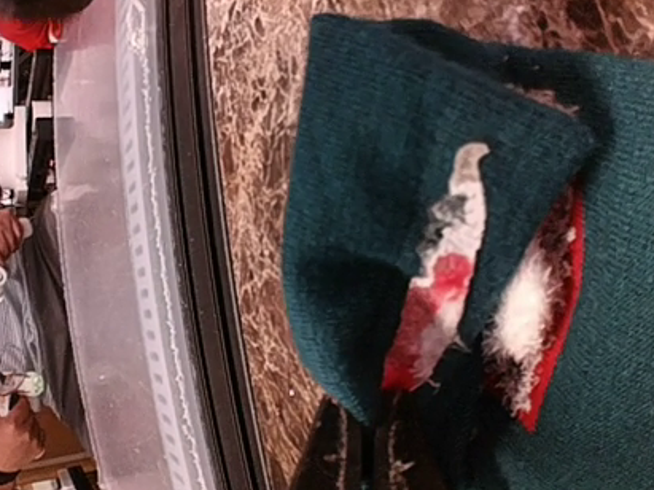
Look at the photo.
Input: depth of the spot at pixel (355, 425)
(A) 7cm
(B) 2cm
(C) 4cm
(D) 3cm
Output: (A)
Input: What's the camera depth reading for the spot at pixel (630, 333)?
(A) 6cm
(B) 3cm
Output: (A)
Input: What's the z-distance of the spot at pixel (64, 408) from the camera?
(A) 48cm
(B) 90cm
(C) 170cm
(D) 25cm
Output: (B)
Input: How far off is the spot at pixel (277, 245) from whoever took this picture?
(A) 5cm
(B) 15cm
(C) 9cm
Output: (B)
